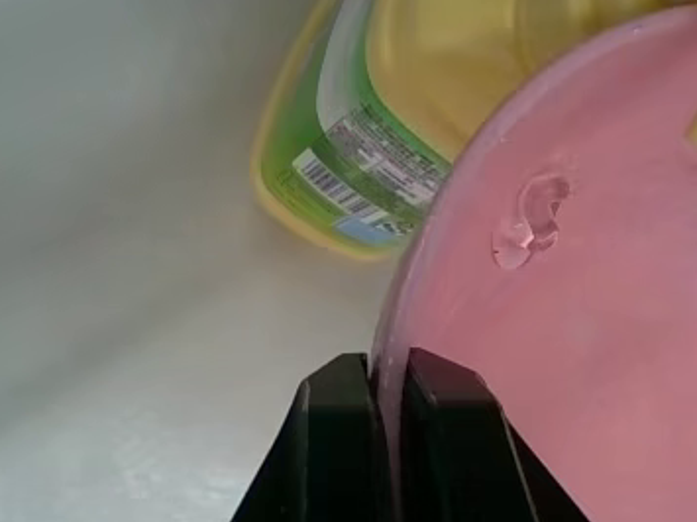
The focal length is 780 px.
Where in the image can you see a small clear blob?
(525, 218)

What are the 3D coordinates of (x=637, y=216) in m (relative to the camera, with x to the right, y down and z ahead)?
(0.050, -0.008, 0.134)

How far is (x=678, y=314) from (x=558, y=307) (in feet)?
0.084

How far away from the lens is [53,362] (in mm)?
268

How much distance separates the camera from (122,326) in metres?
0.277

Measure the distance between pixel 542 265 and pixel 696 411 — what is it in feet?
0.148

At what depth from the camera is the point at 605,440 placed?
5.54 inches

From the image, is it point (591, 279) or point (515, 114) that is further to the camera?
point (591, 279)

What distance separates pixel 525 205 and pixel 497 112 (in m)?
0.028

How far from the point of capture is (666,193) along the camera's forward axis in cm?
13.3

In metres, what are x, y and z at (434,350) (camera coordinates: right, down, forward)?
(0.013, 0.013, 0.115)

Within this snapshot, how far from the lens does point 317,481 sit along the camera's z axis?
0.068m

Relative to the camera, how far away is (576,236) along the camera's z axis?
13.1cm

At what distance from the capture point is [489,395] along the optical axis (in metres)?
0.080

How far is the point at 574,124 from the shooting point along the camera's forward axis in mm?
112

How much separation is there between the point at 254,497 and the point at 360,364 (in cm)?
2.3

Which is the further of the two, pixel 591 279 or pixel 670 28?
pixel 591 279
